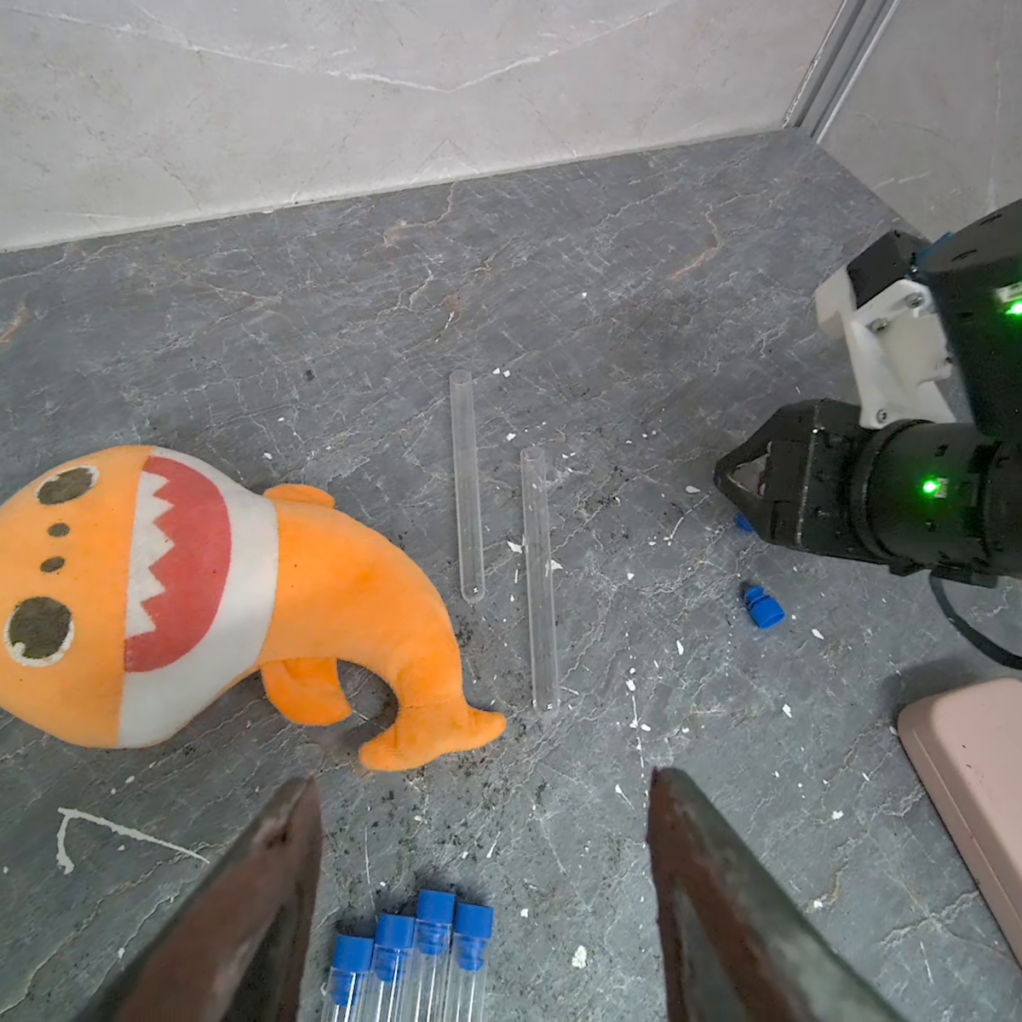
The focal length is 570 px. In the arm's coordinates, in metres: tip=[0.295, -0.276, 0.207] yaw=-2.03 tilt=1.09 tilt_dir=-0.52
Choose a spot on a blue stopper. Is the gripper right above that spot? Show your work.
Blue stopper: pixel (435, 912)
Spot straight below the gripper: (434, 878)
Offset right in the picture: about 0.001 m
Offset up in the picture: about -0.012 m
Picture right, in the arm's axes = (cos(yaw), sin(yaw)) = (cos(-2.03), sin(-2.03)) = (-0.443, -0.896)
Picture up, in the arm's axes = (-sin(yaw), cos(yaw)) = (0.896, -0.443)
Move = offset right * picture right + offset up * picture up = 0.001 * (-0.443, -0.896) + (-0.012) * (0.896, -0.443) = (-0.011, 0.004) m
Target = tip + move = (0.295, -0.276) + (-0.011, 0.004) = (0.284, -0.272) m
Distance to move = sqrt((-0.011)^2 + 0.004^2) = 0.012 m
Lined up (within 0.02 m)? 0.012 < 0.02, so yes
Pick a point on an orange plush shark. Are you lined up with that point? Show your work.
Orange plush shark: pixel (163, 600)
Spot straight below the gripper: (434, 878)
Offset right in the picture: about -0.111 m
Offset up in the picture: about 0.080 m
Picture right, in the arm's axes = (cos(yaw), sin(yaw)) = (cos(-2.03), sin(-2.03)) = (-0.443, -0.896)
Picture up, in the arm's axes = (-sin(yaw), cos(yaw)) = (0.896, -0.443)
Move = offset right * picture right + offset up * picture up = -0.111 * (-0.443, -0.896) + 0.080 * (0.896, -0.443) = (0.121, 0.064) m
Target = tip + move = (0.295, -0.276) + (0.121, 0.064) = (0.416, -0.212) m
Distance to move = sqrt(0.121^2 + 0.064^2) = 0.137 m
Lined up (within 0.02 m)? 0.137 >= 0.02, so no
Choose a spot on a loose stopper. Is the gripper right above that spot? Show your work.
Loose stopper: pixel (761, 605)
Spot straight below the gripper: (434, 878)
Offset right in the picture: about 0.179 m
Offset up in the picture: about 0.121 m
Picture right, in the arm's axes = (cos(yaw), sin(yaw)) = (cos(-2.03), sin(-2.03)) = (-0.443, -0.896)
Picture up, in the arm's axes = (-sin(yaw), cos(yaw)) = (0.896, -0.443)
Move = offset right * picture right + offset up * picture up = 0.179 * (-0.443, -0.896) + 0.121 * (0.896, -0.443) = (0.029, -0.214) m
Target = tip + move = (0.295, -0.276) + (0.029, -0.214) = (0.324, -0.490) m
Distance to move = sqrt(0.029^2 + (-0.214)^2) = 0.216 m
Lined up (within 0.02 m)? 0.216 >= 0.02, so no
